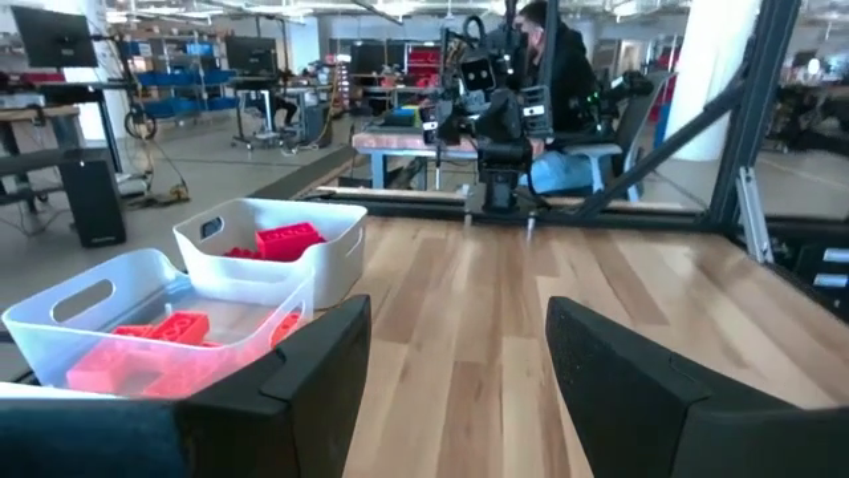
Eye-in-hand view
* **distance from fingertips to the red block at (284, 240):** 42 cm
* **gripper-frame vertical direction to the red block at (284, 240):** down
